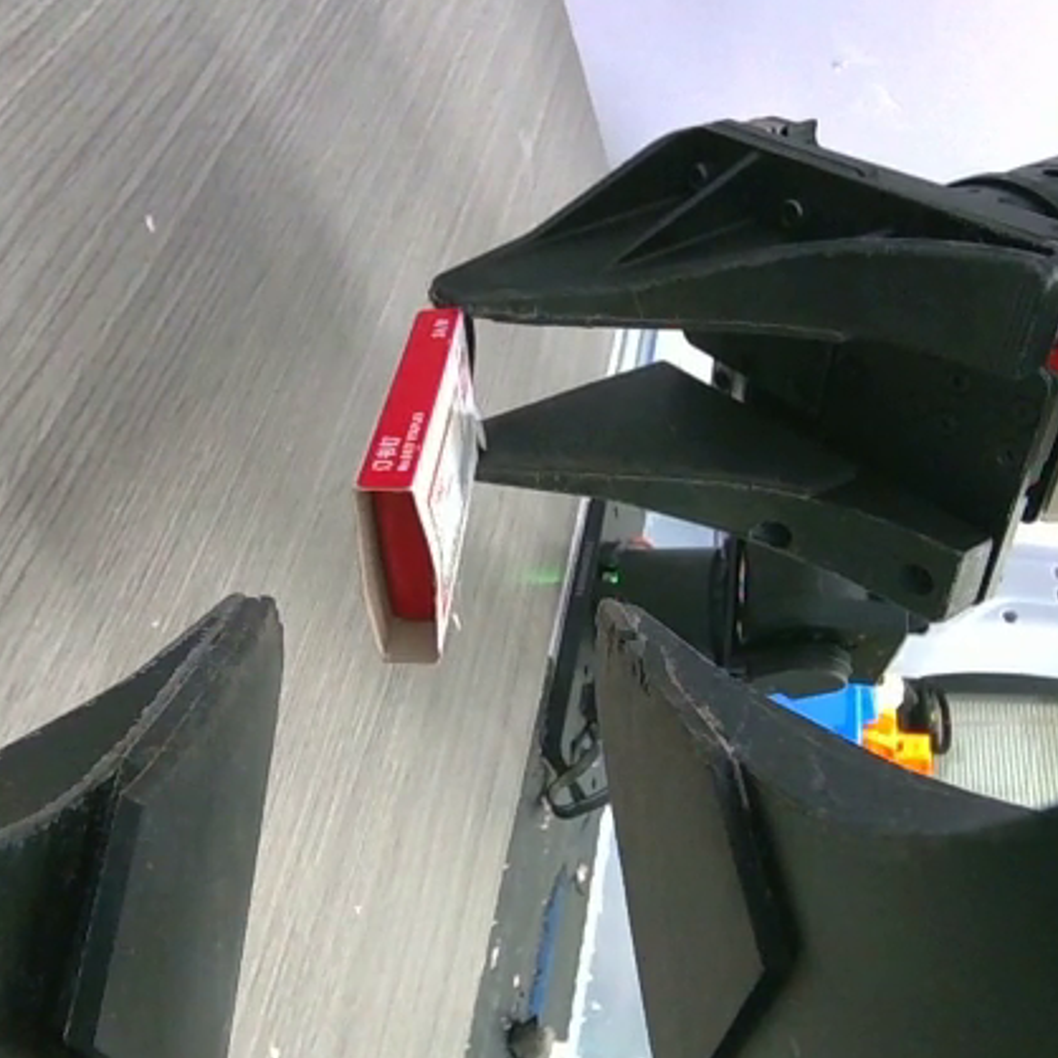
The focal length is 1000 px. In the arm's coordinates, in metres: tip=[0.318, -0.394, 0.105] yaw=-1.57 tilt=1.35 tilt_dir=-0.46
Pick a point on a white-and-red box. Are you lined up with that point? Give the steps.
White-and-red box: pixel (416, 477)
Spot straight below the gripper: (8, 630)
Offset right in the picture ≈ 0.003 m
Offset up in the picture ≈ 0.022 m
Picture right, in the arm's axes = (cos(yaw), sin(yaw)) = (cos(-1.57), sin(-1.57)) = (0.001, -1.000)
Picture up, in the arm's axes = (-sin(yaw), cos(yaw)) = (1.000, 0.001)
Move = offset right × picture right + offset up × picture up = 0.003 × (0.001, -1.000) + 0.022 × (1.000, 0.001) = (0.022, -0.003) m
Target = tip + move = (0.318, -0.394) + (0.022, -0.003) = (0.340, -0.397) m
Distance to move = √(0.022² + (-0.003)²) = 0.022 m
Lined up (within 0.02 m)? 0.022 ≥ 0.02, so no
